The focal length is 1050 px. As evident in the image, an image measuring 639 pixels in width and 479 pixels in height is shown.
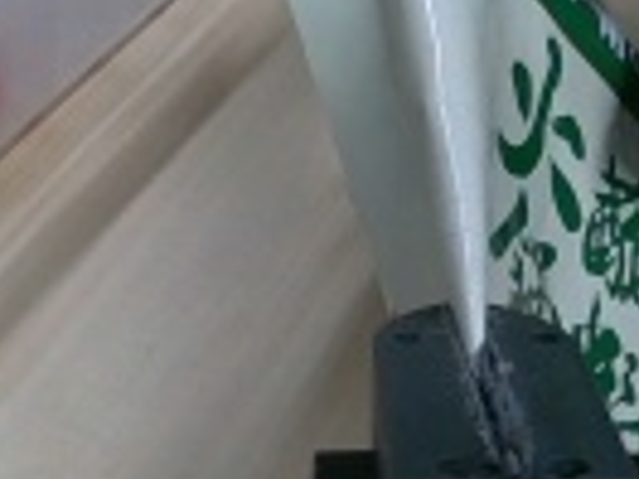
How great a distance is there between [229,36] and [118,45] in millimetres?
30

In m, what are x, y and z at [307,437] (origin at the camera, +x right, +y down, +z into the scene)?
(-0.002, 0.039, 0.201)

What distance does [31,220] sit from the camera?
22.8 cm

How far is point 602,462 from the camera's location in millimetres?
79

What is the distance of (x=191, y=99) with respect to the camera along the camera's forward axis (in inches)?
10.22

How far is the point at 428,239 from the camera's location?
0.368 ft

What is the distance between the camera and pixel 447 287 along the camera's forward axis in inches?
4.24

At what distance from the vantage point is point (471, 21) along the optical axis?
0.11m

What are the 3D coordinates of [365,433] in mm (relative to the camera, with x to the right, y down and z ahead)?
(9, 38, 205)

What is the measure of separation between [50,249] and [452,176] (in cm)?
13.6

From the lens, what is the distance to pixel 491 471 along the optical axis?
0.08 metres

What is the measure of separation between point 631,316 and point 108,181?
0.12 metres

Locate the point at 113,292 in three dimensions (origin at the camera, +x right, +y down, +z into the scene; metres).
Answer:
(-0.042, 0.011, 0.218)

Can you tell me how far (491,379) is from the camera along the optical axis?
94 millimetres

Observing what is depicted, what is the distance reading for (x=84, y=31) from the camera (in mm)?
241
